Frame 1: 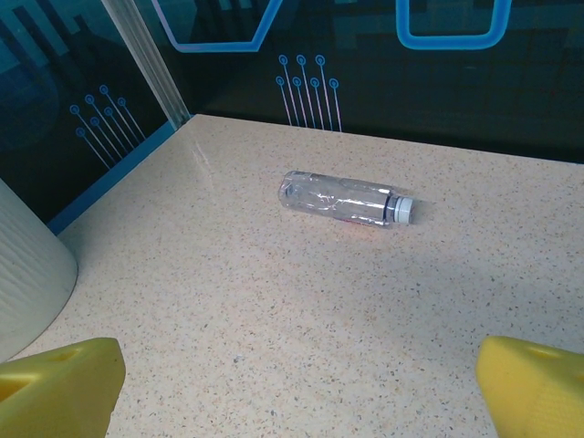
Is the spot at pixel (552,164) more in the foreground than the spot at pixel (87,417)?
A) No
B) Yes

A

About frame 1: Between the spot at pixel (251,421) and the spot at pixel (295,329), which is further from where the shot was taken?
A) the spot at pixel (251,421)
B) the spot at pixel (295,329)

B

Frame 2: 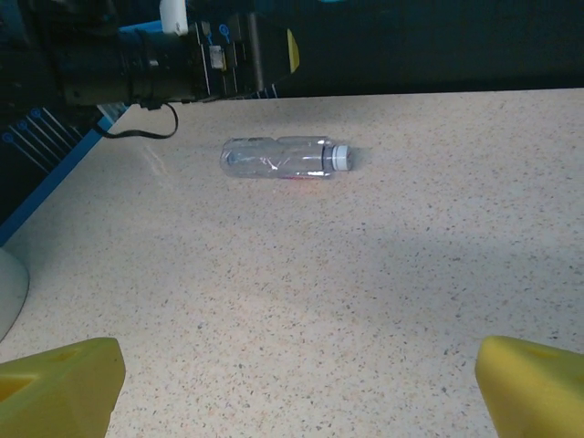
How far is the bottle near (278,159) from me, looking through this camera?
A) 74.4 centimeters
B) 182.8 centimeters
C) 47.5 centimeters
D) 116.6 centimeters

C

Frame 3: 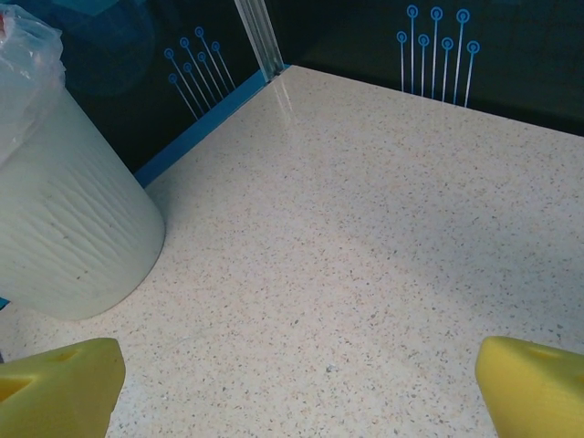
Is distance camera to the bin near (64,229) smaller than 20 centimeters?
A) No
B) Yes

A

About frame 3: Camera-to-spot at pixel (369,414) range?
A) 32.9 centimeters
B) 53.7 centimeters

A

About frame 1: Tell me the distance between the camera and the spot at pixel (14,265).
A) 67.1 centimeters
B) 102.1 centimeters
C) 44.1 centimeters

C

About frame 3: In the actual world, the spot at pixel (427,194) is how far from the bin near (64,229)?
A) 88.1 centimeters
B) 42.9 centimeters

B

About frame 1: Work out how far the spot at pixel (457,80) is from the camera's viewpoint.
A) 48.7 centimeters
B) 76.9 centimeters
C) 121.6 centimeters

A

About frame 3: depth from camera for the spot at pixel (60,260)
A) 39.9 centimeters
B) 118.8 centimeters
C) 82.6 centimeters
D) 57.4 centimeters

A

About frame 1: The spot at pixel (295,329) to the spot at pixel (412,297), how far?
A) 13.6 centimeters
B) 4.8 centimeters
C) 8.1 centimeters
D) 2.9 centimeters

A

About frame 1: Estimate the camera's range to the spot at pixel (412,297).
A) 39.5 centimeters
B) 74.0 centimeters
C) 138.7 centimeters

A

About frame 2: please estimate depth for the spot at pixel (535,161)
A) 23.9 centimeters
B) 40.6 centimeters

B

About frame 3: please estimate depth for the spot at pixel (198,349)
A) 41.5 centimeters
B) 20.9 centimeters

A

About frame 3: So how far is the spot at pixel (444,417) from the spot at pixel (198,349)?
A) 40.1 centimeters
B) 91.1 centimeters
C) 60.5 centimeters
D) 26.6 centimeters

D

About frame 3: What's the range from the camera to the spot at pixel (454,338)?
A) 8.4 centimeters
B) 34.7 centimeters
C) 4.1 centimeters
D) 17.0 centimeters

B

